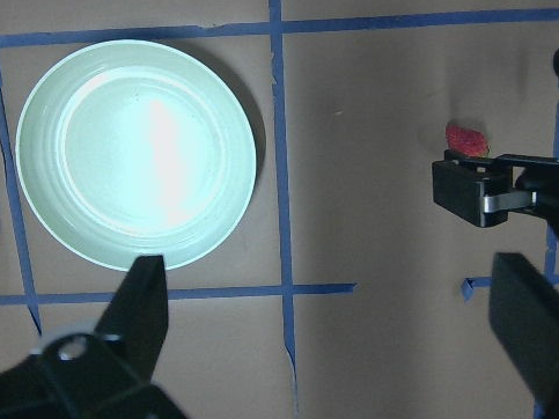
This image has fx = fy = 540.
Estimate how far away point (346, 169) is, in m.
0.470
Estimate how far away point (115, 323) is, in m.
0.112
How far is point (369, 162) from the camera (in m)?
0.468
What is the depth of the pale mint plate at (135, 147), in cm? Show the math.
Actual size ≈ 19.7 cm
Edges: (16, 155), (255, 155)
Apparent size = 255 - 16 = 239 px
Distance from the camera = focal length × actual size / apparent size = 540 × 19.7 / 239 = 44.5 cm
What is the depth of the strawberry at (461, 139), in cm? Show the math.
Actual size ≈ 3.5 cm
Edges: (446, 136), (488, 147)
Apparent size = √((488 - 446)² + (147 - 136)²) = 43 px
Distance from the camera = focal length × actual size / apparent size = 540 × 3.5 / 43 = 44.0 cm
